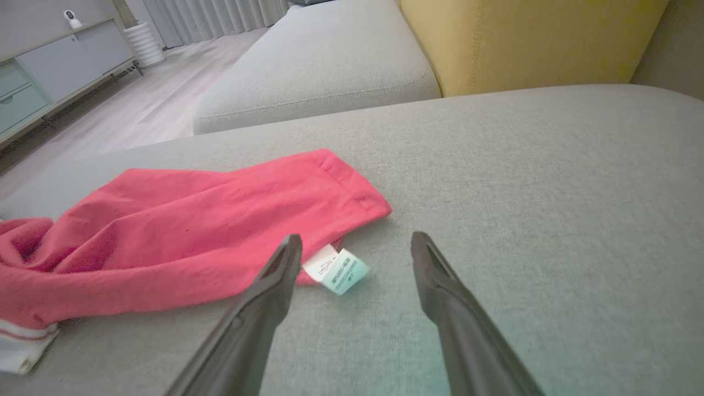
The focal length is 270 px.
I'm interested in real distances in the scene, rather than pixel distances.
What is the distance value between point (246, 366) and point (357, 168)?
0.225 meters

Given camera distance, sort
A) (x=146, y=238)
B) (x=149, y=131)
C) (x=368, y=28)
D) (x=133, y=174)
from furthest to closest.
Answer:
(x=149, y=131), (x=368, y=28), (x=133, y=174), (x=146, y=238)

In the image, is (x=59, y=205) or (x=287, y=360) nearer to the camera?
(x=287, y=360)

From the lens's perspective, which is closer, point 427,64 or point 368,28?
point 427,64

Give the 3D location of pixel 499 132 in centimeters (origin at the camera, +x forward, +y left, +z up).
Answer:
(28.1, -15.4, 9.2)

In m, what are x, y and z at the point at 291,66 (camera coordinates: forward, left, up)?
(0.614, 0.139, 0.351)

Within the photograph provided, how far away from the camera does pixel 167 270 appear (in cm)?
18.1

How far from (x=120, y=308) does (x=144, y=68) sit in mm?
3646

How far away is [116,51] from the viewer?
2.249m

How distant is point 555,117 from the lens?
0.289 metres

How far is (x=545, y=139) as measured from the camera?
261mm

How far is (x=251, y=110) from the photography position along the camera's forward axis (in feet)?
1.852

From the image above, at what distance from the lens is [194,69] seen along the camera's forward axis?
230.0 centimetres

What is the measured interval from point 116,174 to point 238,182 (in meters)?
0.267

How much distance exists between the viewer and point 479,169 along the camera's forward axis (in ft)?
0.795

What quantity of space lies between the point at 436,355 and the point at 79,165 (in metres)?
0.602

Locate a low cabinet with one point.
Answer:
(50, 66)

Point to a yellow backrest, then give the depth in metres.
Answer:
[522, 38], 0.402 metres

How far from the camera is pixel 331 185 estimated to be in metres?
0.226

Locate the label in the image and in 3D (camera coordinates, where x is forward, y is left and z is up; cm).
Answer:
[336,271], at (17.0, 1.0, -3.2)
